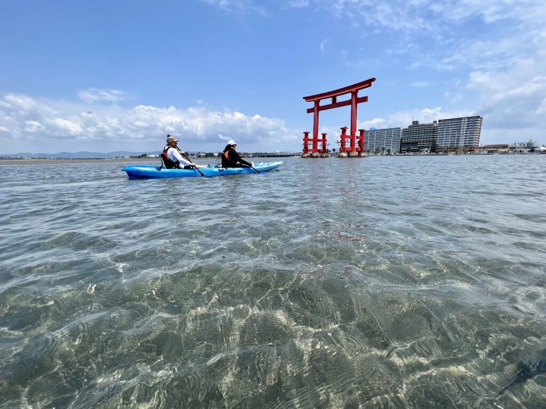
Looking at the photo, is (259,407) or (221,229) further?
(221,229)

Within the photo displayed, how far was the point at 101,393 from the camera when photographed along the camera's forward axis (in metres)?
1.30

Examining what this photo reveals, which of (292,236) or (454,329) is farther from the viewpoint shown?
(292,236)

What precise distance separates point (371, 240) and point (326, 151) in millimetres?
51323

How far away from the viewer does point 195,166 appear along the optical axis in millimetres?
11227

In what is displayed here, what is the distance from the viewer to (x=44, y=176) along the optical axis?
1404 cm

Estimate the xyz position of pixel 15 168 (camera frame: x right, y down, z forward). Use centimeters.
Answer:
(-2488, -353, 2302)

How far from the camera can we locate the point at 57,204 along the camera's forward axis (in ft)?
19.6

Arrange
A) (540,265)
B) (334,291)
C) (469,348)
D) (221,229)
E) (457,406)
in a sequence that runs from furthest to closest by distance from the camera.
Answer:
(221,229)
(540,265)
(334,291)
(469,348)
(457,406)

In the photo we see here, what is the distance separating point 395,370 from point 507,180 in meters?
12.9

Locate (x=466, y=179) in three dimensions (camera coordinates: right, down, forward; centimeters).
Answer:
(857, -110, 1054)

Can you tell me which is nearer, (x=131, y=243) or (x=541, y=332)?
(x=541, y=332)

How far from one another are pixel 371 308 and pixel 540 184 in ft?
37.5

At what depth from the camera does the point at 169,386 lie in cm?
133

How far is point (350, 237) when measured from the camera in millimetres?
3443

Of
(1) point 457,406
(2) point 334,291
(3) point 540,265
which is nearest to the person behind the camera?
(1) point 457,406

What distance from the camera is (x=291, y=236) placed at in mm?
3520

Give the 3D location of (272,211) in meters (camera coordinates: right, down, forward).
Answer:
(-0.02, 0.15, 5.02)

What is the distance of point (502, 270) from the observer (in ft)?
8.20

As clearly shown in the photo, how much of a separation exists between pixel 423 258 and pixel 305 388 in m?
2.15

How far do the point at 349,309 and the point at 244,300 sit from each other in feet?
2.91

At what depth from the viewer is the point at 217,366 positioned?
145 centimetres

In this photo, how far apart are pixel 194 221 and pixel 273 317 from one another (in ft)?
9.42
